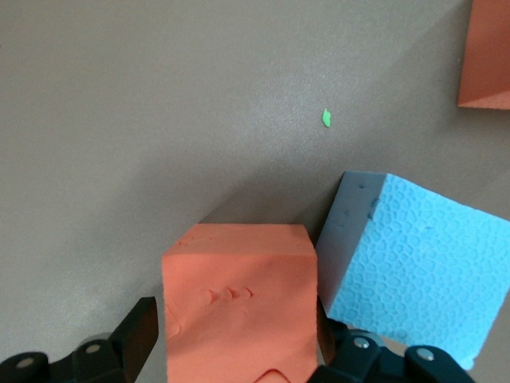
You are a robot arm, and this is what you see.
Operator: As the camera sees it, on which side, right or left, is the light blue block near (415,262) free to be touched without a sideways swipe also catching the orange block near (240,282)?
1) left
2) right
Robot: 2
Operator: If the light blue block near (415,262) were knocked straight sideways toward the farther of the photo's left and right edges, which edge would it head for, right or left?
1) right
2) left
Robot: 2
